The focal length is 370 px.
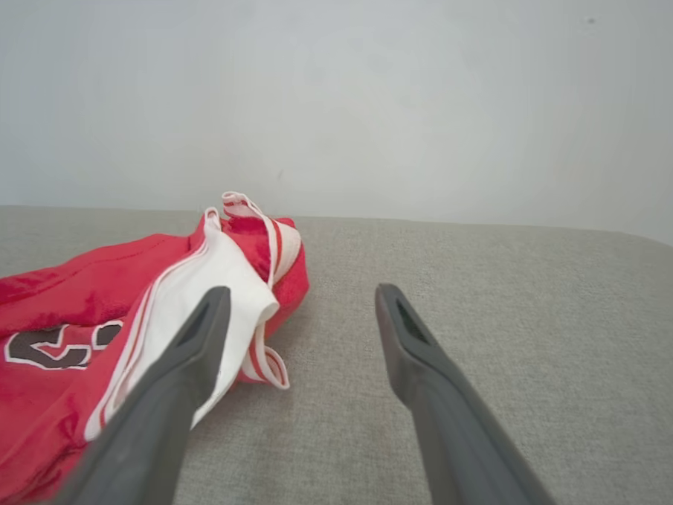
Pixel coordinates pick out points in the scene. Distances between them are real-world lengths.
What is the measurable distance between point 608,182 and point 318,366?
0.530m

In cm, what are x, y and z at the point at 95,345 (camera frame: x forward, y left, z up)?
(21.3, 15.0, -5.7)

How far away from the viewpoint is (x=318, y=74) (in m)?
0.512

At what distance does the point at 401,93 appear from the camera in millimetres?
514

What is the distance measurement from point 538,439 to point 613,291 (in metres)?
0.186

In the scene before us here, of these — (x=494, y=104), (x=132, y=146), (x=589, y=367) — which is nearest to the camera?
(x=589, y=367)

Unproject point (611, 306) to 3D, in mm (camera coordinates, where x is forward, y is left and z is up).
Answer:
(287, -214, -42)

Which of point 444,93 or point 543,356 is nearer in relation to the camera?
point 543,356

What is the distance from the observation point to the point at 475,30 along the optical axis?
474 millimetres

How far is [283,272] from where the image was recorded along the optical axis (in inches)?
8.25

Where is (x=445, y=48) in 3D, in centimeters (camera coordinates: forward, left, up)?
(48.6, -13.6, 25.5)

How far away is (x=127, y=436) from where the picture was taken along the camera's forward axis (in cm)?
6.0

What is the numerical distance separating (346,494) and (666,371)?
8.67 inches

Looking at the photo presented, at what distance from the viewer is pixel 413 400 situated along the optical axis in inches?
3.22

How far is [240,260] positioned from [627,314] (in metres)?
0.287

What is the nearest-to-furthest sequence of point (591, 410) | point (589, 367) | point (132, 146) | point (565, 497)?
1. point (565, 497)
2. point (591, 410)
3. point (589, 367)
4. point (132, 146)

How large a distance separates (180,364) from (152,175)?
608mm

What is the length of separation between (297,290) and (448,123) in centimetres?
39.9

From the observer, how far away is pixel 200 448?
0.564 ft

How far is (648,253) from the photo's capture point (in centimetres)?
38.3

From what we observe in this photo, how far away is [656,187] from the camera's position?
0.529m

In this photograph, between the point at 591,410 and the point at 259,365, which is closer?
the point at 259,365

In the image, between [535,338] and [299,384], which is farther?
[535,338]
